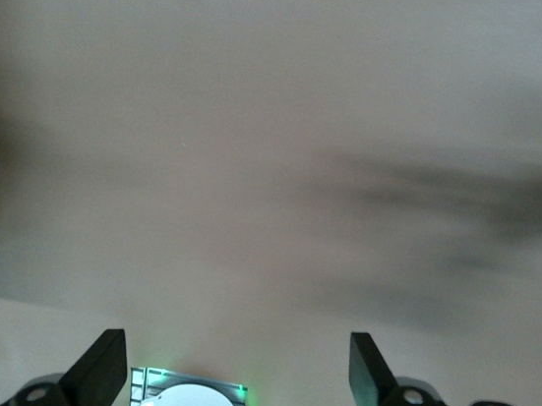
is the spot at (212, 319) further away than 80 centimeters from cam No
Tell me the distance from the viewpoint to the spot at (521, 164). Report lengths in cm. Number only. 46.8
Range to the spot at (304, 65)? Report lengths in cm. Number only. 42.8
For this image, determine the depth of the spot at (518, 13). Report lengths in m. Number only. 0.399
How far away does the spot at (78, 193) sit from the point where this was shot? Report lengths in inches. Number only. 19.8
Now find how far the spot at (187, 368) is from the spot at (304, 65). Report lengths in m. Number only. 0.509
